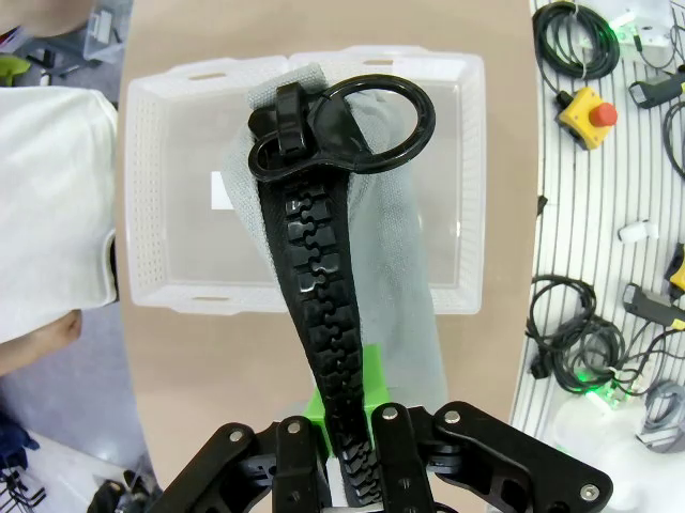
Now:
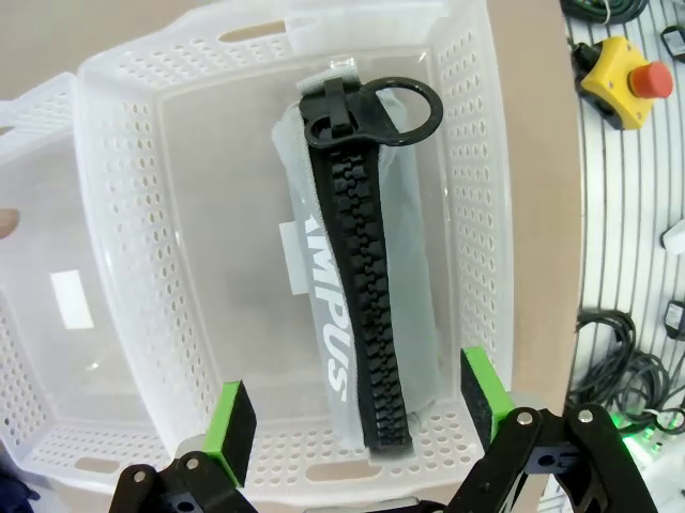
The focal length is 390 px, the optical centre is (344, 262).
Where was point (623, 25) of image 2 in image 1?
[598, 80]
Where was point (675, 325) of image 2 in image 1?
[631, 300]
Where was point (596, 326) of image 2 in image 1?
[565, 288]
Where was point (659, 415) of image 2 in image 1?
[617, 372]
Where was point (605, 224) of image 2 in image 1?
[572, 214]
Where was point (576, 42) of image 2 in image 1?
[560, 90]
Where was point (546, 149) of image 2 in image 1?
[517, 142]
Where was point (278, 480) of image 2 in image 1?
hidden
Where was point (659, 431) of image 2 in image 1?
[619, 390]
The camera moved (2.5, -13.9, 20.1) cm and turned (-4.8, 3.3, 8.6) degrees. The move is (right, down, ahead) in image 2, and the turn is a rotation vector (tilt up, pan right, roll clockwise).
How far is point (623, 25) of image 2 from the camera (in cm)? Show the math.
In image 1: (598, 80)
Lens distortion: too large to triangulate
Depth by eye ≈ 30.9 cm
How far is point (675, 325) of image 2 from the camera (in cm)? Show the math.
In image 1: (631, 300)
Lens distortion: too large to triangulate
Depth by eye ≈ 38.3 cm
